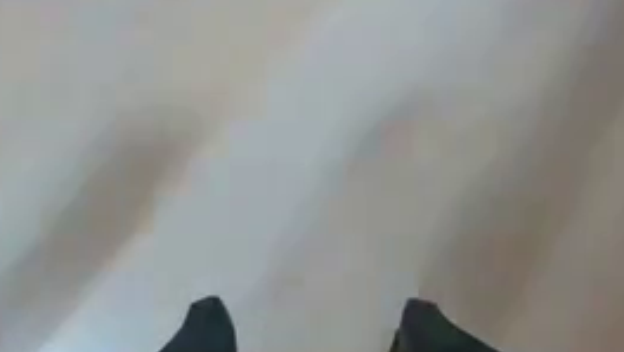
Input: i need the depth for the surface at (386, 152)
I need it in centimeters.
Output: roughly 30.3 cm
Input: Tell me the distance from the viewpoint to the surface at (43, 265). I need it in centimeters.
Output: roughly 25.5 cm
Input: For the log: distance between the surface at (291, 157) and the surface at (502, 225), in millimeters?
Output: roughly 85 mm
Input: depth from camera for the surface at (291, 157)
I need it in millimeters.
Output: roughly 294 mm
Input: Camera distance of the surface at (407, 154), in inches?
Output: roughly 12.0 in
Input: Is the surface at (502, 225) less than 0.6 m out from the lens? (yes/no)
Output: yes
